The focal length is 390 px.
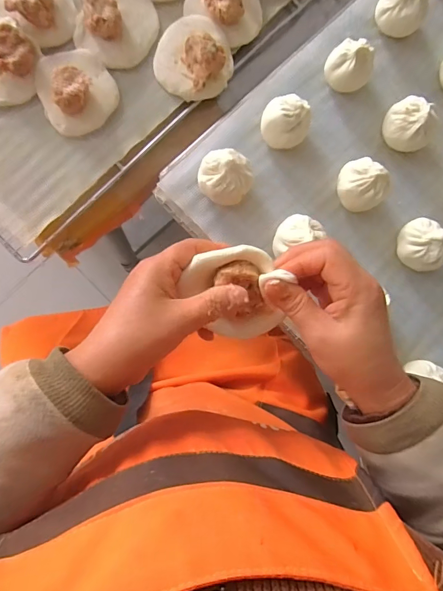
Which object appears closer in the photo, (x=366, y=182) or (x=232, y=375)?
(x=366, y=182)

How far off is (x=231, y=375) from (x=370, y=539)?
0.943ft

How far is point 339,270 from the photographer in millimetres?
258

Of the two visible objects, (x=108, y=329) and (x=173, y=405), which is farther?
(x=173, y=405)

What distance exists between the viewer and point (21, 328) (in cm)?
62.2

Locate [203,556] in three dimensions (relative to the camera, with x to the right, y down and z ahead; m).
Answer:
(-0.008, 0.110, 0.164)

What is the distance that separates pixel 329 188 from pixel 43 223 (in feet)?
1.055

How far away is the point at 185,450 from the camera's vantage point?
0.807ft

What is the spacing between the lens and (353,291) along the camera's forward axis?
256 mm

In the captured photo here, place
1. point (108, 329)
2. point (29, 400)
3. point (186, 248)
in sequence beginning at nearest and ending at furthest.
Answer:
point (29, 400) < point (108, 329) < point (186, 248)

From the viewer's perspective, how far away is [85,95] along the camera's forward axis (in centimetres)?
40.1

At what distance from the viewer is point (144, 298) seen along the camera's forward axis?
25.3 centimetres

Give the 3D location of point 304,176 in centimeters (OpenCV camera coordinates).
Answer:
(9.4, -13.5, 44.1)

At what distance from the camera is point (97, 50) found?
426 millimetres

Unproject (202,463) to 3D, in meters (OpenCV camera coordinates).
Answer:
(-0.011, 0.099, 0.229)

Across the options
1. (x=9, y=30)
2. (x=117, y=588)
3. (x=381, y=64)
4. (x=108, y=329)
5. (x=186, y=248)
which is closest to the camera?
(x=117, y=588)

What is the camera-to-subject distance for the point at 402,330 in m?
0.442

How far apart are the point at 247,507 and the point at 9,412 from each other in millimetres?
142

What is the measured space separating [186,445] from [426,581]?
0.464ft

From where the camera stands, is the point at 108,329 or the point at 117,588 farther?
the point at 108,329

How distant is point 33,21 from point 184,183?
233mm

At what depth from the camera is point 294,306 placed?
0.895 ft

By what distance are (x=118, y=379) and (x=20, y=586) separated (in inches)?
4.32
